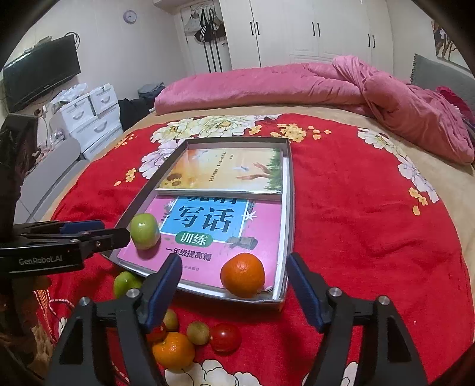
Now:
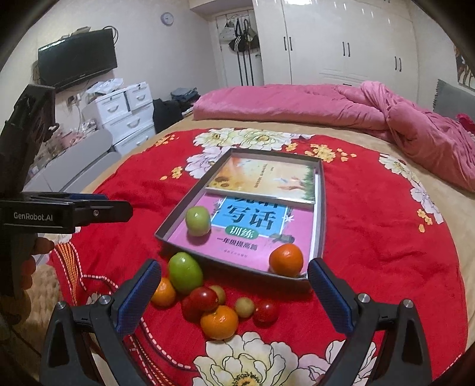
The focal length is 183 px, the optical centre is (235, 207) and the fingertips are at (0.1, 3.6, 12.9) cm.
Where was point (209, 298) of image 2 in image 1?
[153, 327]
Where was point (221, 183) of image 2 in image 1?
[172, 182]
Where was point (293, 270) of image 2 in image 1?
[250, 289]
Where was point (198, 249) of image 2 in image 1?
[146, 264]
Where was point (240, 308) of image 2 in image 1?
[191, 335]
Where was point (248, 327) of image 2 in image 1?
[206, 355]
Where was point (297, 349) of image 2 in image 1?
[265, 379]
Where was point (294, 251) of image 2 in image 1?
[251, 262]
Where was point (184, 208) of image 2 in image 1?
[133, 216]
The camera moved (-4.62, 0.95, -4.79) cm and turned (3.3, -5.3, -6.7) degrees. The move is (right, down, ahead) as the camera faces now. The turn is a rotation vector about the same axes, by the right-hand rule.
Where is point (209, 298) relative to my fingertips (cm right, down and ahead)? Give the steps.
Match in image 1: (153, 327)
Lens distortion: too large to triangulate
Depth ≈ 16.9 cm
Right of the camera ≈ -2.7 cm
Down from the camera ≈ 9.3 cm
From the fingertips = (right, down, depth) - fingertips = (-2.7, 9.3, 16.9) - (0.1, 3.6, 12.9) = (-2.8, 5.7, 4.0) cm
Is that point where the fingertips would close? no
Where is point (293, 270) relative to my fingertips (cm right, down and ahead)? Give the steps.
Match in image 1: (250, 289)
Lens distortion: too large to triangulate
Depth ≈ 18.5 cm
Right of the camera ≈ 6.4 cm
Down from the camera ≈ 6.9 cm
From the fingertips = (right, down, depth) - fingertips = (6.4, 6.9, 18.5) - (0.1, 3.6, 12.9) = (6.3, 3.3, 5.6) cm
Is that point where the fingertips would close? no
